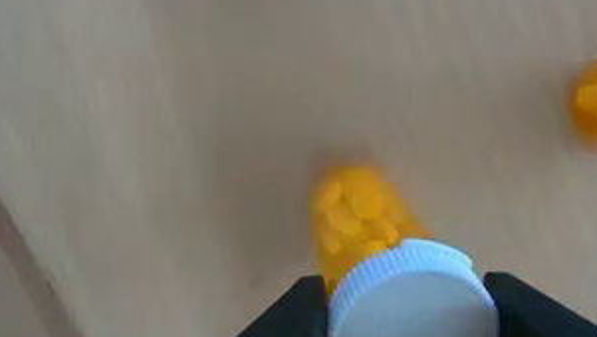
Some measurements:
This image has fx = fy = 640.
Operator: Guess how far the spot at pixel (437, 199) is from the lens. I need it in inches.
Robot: 6.2 in, roughly.
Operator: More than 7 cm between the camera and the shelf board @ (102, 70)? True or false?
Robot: true
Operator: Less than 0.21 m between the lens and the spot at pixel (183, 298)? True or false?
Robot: true
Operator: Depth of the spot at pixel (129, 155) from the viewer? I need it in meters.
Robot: Roughly 0.150 m from the viewpoint.
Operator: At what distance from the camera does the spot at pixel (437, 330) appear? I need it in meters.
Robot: Roughly 0.090 m from the viewpoint.
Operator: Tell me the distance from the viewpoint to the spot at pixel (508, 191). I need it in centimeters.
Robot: About 16.0 cm from the camera.
